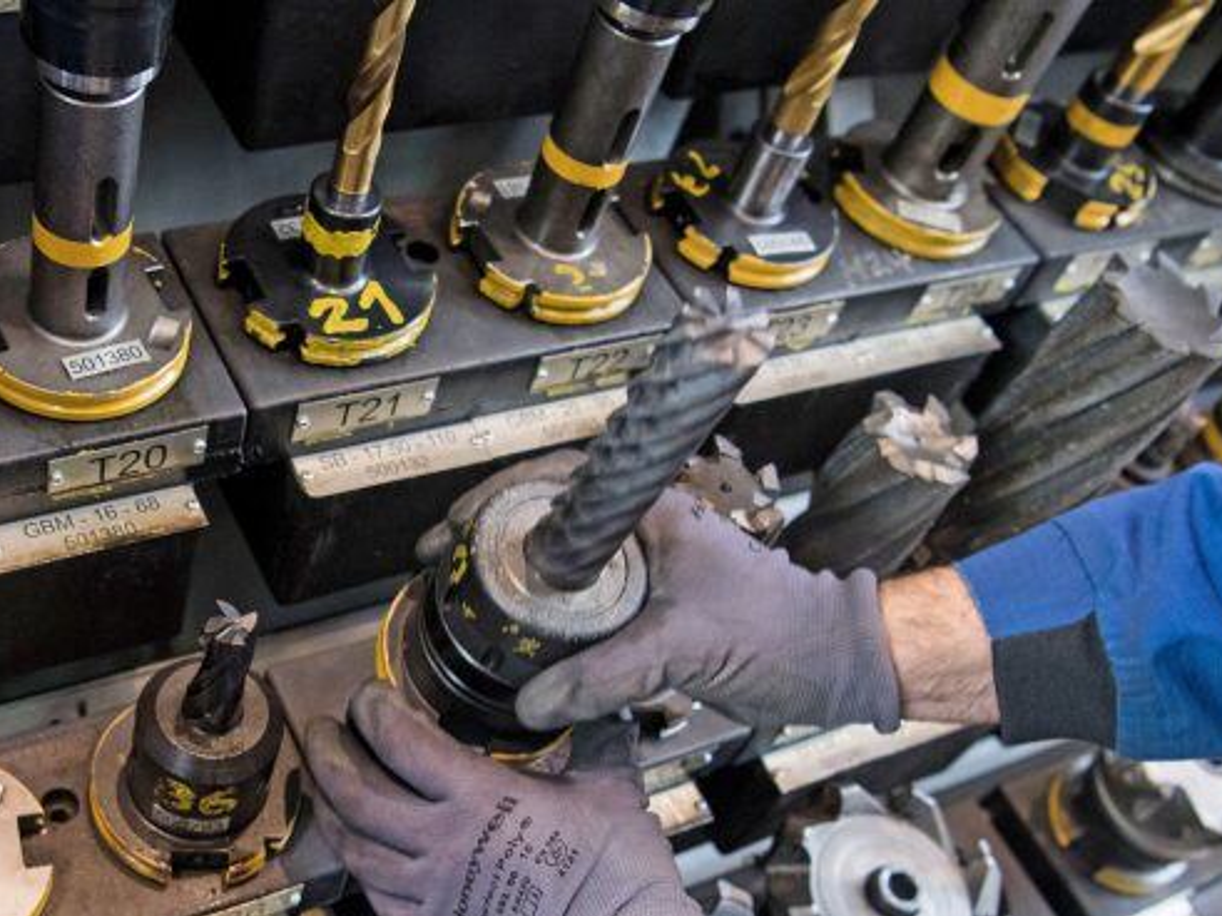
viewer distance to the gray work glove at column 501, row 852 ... 0.913 m
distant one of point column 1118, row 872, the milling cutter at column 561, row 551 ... point column 1118, row 872
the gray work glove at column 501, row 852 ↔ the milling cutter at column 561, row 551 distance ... 0.132 m
